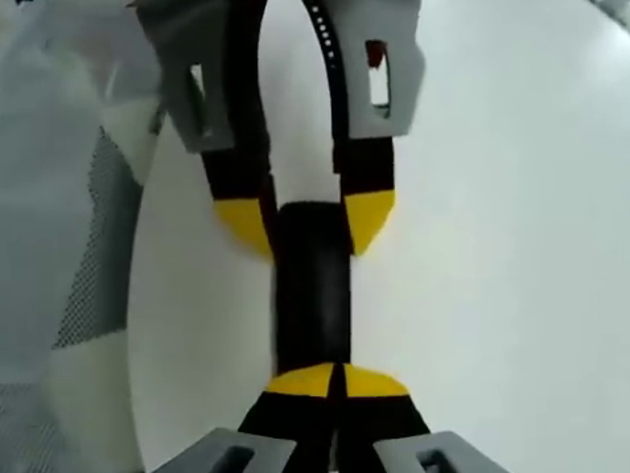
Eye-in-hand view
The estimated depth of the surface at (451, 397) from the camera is 13 centimetres.
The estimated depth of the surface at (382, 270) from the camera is 15 centimetres.
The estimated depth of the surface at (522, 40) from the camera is 18 centimetres.
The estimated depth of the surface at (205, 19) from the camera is 6 centimetres.
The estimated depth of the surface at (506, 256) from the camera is 14 centimetres.
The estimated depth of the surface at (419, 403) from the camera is 13 centimetres.
